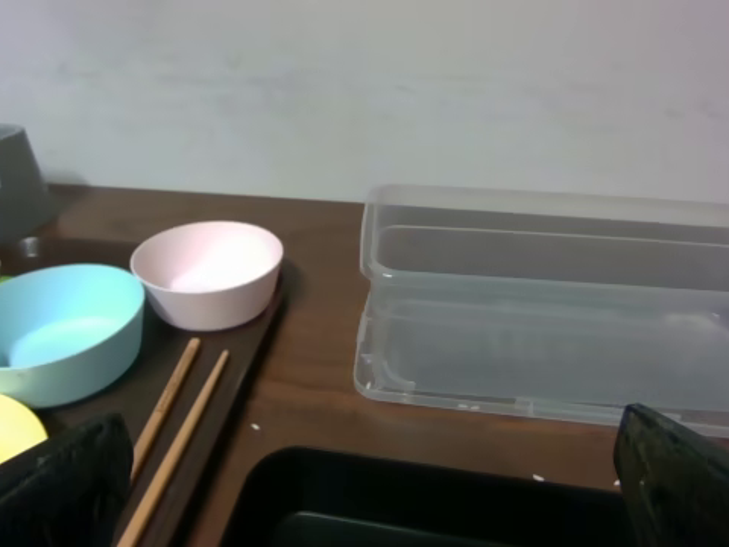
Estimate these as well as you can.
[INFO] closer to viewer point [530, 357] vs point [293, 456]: Point [293, 456].
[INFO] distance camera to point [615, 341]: 0.345 meters.
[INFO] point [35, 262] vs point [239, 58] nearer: Point [35, 262].
